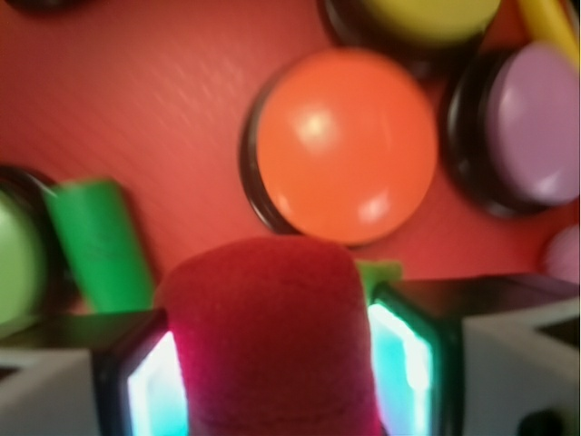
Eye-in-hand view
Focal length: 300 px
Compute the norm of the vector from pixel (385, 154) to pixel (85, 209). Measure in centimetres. 12.1 centimetres
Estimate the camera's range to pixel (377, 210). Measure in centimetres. 11.8 centimetres
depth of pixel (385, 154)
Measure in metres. 0.114 metres
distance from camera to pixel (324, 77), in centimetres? 11.0 centimetres
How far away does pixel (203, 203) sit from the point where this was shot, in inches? 5.7 inches
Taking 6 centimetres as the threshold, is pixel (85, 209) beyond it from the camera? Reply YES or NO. YES
